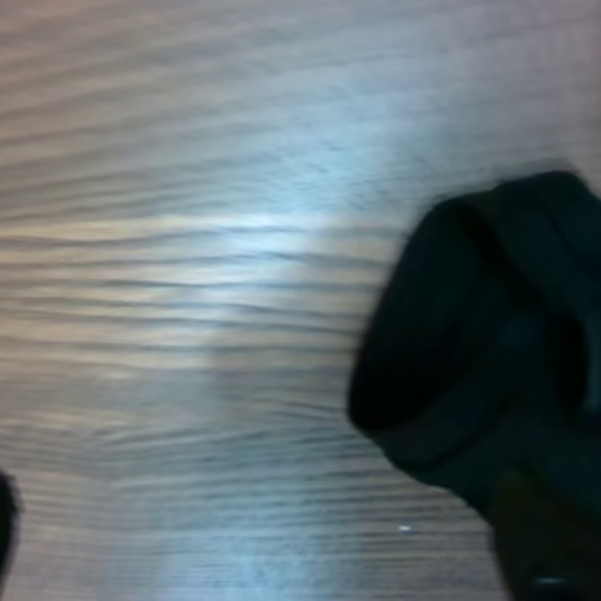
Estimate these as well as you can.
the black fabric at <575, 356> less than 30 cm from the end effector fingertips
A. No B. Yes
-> B
